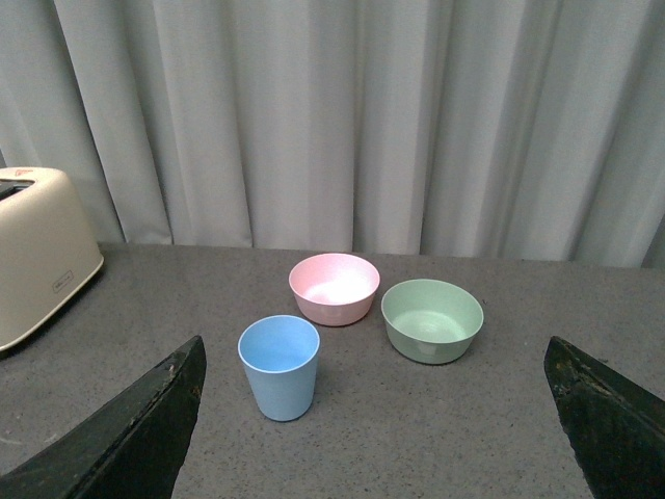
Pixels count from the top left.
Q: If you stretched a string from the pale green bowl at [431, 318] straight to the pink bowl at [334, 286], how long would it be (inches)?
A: Approx. 6 inches.
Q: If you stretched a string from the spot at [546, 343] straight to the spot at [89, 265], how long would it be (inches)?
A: Approx. 25 inches.
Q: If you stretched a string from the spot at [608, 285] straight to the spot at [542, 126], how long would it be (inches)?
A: Approx. 10 inches.
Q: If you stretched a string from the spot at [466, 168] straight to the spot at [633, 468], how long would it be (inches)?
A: Approx. 24 inches.
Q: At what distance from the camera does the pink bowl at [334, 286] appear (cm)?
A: Approx. 61 centimeters.
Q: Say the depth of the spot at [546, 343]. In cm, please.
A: Approx. 51 centimeters.
